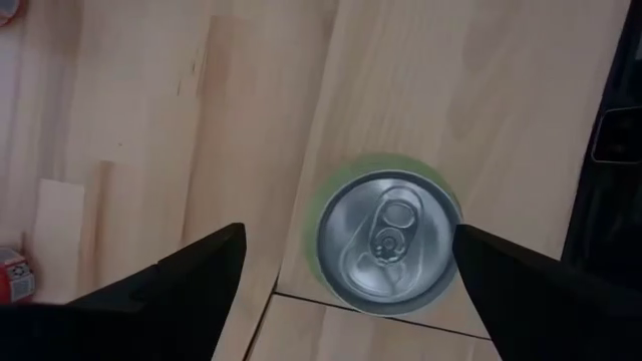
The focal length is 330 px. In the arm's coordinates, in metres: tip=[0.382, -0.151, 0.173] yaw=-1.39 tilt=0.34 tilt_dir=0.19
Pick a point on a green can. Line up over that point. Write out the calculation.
Green can: at (386, 246)
Where the gripper would land: (351, 236)
Error right in the image: about 0.013 m
Error up in the image: about -0.003 m
Image right, in the arm's axes = (cos(yaw), sin(yaw)) = (cos(-1.39), sin(-1.39)) = (0.180, -0.984)
Image up, in the arm's axes = (-sin(yaw), cos(yaw)) = (0.984, 0.180)
Move = error right * image right + error up * image up = 0.013 * (0.180, -0.984) + (-0.003) * (0.984, 0.180) = (-0.001, -0.013) m
Target = tip + move = (0.382, -0.151) + (-0.001, -0.013) = (0.381, -0.164) m
Length of the move = sqrt((-0.001)^2 + (-0.013)^2) = 0.013 m
Lined up to begin with (within 0.02 m)? 0.013 < 0.02, so yes
